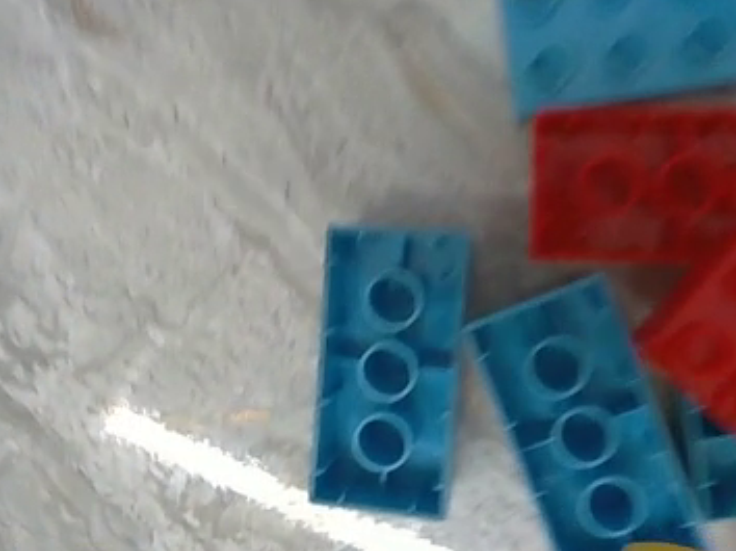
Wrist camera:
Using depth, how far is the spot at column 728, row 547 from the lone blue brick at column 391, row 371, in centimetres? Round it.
It's about 9 centimetres.
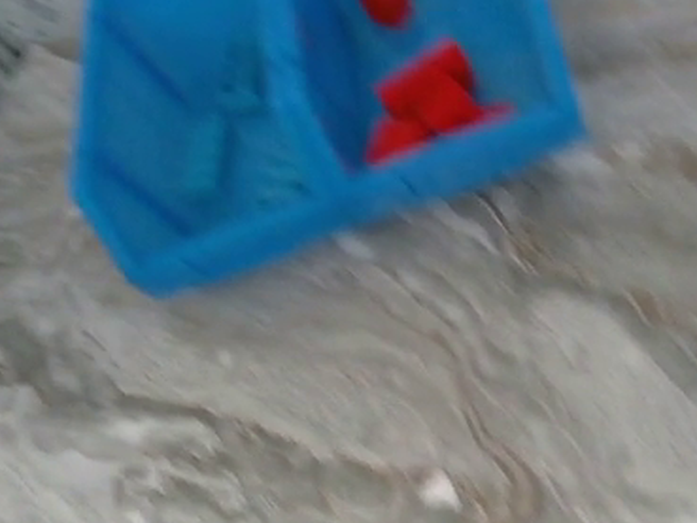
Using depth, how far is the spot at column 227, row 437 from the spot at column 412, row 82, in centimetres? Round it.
It's about 26 centimetres.
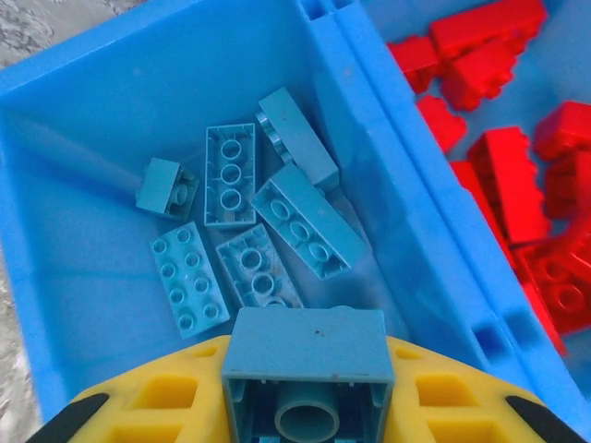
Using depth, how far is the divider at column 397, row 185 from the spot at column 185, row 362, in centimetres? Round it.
It's about 9 centimetres.
